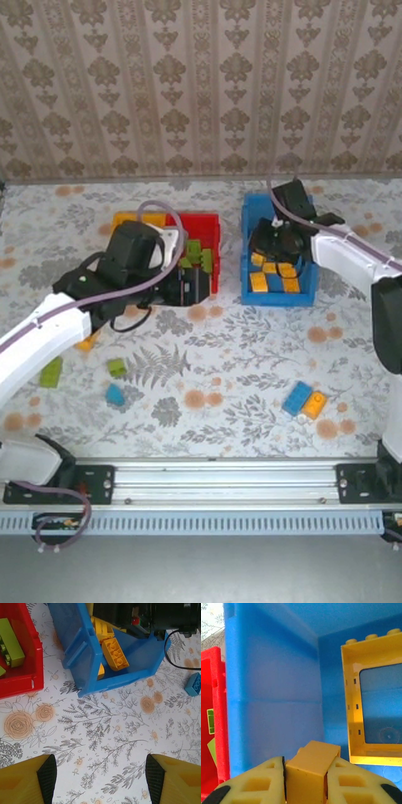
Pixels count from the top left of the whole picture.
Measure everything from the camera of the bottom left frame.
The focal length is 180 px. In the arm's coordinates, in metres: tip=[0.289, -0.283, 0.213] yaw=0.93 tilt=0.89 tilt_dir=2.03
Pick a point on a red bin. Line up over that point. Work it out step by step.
Red bin: pixel (6, 686)
Spot straight below the gripper: (37, 758)
Gap right in the picture: about -0.053 m
Gap up in the picture: about 0.090 m
Picture right, in the arm's axes = (cos(yaw), sin(yaw)) = (cos(0.93), sin(0.93)) = (0.598, 0.802)
Picture up, in the arm's axes = (-sin(yaw), cos(yaw)) = (-0.802, 0.598)
Move = gap right * picture right + gap up * picture up = -0.053 * (0.598, 0.802) + 0.090 * (-0.802, 0.598) = (-0.104, 0.011) m
Goal = tip + move = (0.289, -0.283) + (-0.104, 0.011) = (0.185, -0.272) m
Length of the move = sqrt((-0.104)^2 + 0.011^2) = 0.105 m
Lined up before the move (within 0.02 m)? 0.105 >= 0.02, so no
